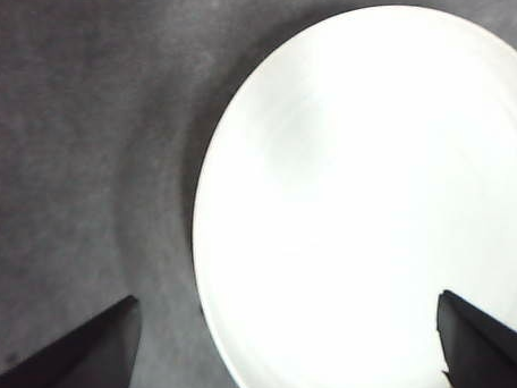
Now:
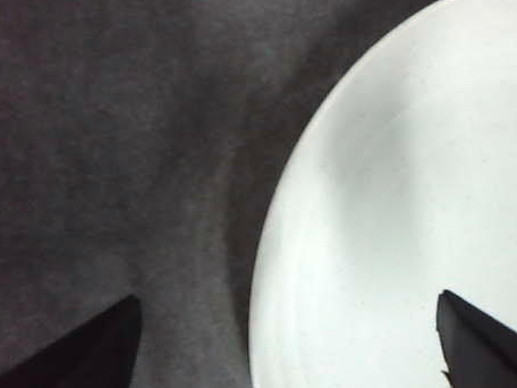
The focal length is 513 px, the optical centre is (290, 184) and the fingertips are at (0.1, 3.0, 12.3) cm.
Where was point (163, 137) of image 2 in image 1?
[137, 113]
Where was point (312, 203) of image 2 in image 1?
[239, 158]
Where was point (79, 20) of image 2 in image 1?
[80, 36]
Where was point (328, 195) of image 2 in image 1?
[251, 155]
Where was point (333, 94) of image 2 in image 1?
[249, 82]
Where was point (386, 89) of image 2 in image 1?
[289, 83]
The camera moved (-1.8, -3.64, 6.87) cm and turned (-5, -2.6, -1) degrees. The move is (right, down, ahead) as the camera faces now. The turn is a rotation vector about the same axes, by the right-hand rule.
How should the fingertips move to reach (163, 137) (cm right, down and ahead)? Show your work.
In image 1: (137, 113)
Lens distortion: small
Corrected for the turn = (137, 113) rotated by (5, 2.6, 1) degrees = (161, 65)
Parallax in y = 65 - 137 = -72 px
Pixels from centre = 65 - 184 = -119 px
Depth = (focal length * move down - pixels from centre * move ahead) / parallax = (513 * (-3.64) - (-119) * 6.87) / (-72) = (-1867.32 - (-817.53)) / (-72) = -1049.79 / (-72) = 14.6 cm
Right of the camera = (x - centre x) * depth / focal length = (163 - 290) * 14.6 / 513 = -3.6 cm
Down from the camera = (y - centre y) * depth / focal length = (137 - 184) * 14.6 / 513 = -1.3 cm
From the fingertips = (right, down, depth) - fingertips = (-3.6, -1.3, 14.6) - (0.1, 3.0, 12.3) = (-3.7, -4.3, 2.3) cm
Between the fingers? no
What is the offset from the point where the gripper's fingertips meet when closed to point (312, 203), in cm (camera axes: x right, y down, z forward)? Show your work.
In image 1: (239, 158)
Lens distortion: small
Corrected for the turn = (239, 158) rotated by (5, 2.6, 1) degrees = (263, 112)
Parallax in y = 112 - 203 = -91 px
Pixels from centre = 112 - 184 = -72 px
Depth = (focal length * move down - pixels from centre * move ahead) / parallax = (513 * (-3.64) - (-72) * 6.87) / (-91) = (-1867.32 - (-494.64)) / (-91) = -1372.68 / (-91) = 15.1 cm
Right of the camera = (x - centre x) * depth / focal length = (312 - 290) * 15.1 / 513 = 0.6 cm
Down from the camera = (y - centre y) * depth / focal length = (203 - 184) * 15.1 / 513 = 0.6 cm
From the fingertips = (right, down, depth) - fingertips = (0.6, 0.6, 15.1) - (0.1, 3.0, 12.3) = (0.5, -2.4, 2.8) cm
Between the fingers? no
